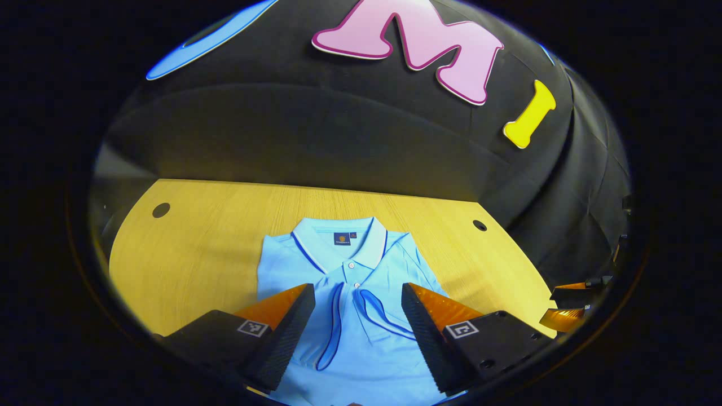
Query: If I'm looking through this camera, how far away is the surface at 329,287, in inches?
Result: ~8.6 inches
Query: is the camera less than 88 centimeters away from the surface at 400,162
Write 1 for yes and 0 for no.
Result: 1
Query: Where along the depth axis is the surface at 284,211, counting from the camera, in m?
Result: ~0.313 meters
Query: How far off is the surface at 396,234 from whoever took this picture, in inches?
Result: ~13.2 inches
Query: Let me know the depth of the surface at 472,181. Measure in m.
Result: ~0.458 meters
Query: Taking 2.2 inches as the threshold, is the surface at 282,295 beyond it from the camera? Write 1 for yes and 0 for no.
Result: 1
